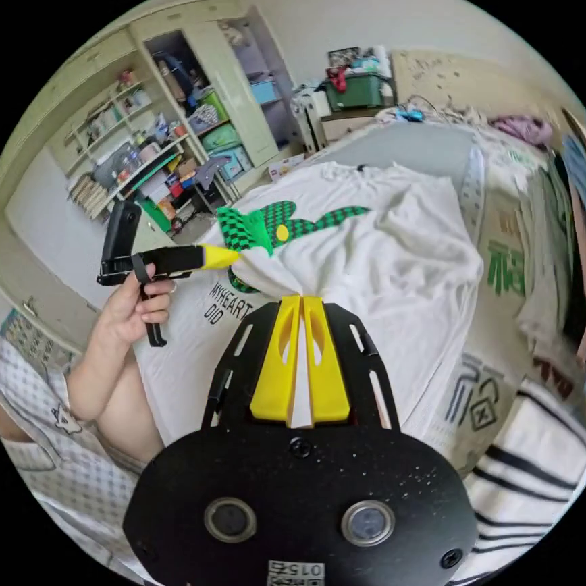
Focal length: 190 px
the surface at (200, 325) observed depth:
28.1cm
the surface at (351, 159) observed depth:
48.2cm
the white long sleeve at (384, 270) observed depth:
22.3cm
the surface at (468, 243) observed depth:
19.0cm
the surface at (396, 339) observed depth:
17.2cm
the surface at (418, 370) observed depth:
14.7cm
